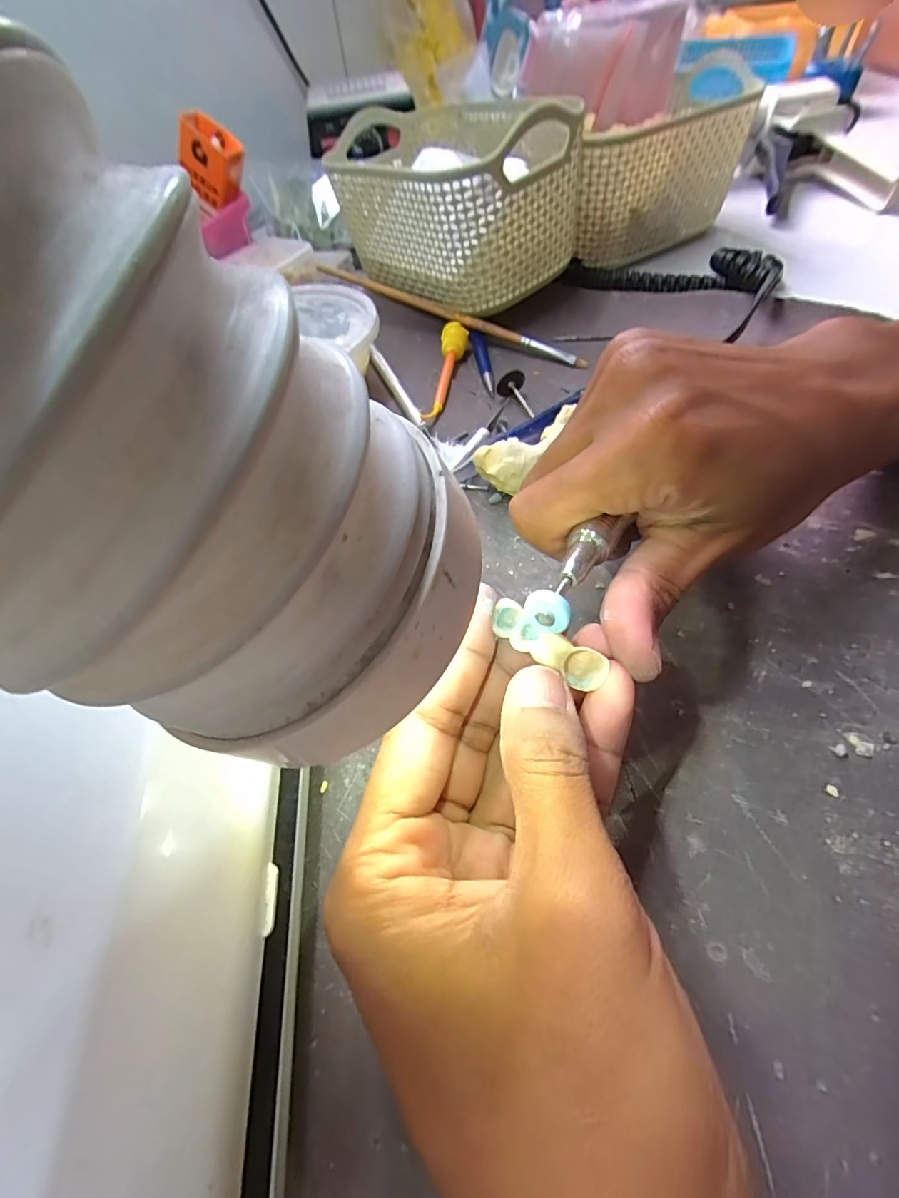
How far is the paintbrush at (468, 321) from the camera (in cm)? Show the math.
Edge pixels: (320, 264), (586, 368)
Physical span across the line of sight ~ 19.1 cm
Apparent span = sqrt((586 - 320)**2 + (368 - 264)**2) = 286 px
Focal length ~ 500 px
Distance from the camera = focal length * physical span / apparent span = 500 * 19.1 / 286 = 33.4 cm
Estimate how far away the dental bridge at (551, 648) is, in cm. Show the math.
Edge pixels: (498, 599), (608, 674)
Physical span across the line of sight ~ 3.7 cm
Apparent span = sqrt((608 - 498)**2 + (674 - 599)**2) = 133 px
Distance from the camera = focal length * physical span / apparent span = 500 * 3.7 / 133 = 13.9 cm
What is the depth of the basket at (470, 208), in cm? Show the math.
Edge pixels: (323, 164), (580, 164)
Physical span across the line of sight ~ 17.1 cm
Apparent span = 580 - 323 = 257 px
Distance from the camera = focal length * physical span / apparent span = 500 * 17.1 / 257 = 33.3 cm
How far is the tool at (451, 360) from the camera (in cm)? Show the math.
Edge pixels: (455, 321), (430, 425)
Physical span across the line of sight ~ 6.5 cm
Apparent span = sqrt((455 - 430)**2 + (425 - 321)**2) = 107 px
Distance from the camera = focal length * physical span / apparent span = 500 * 6.5 / 107 = 30.4 cm
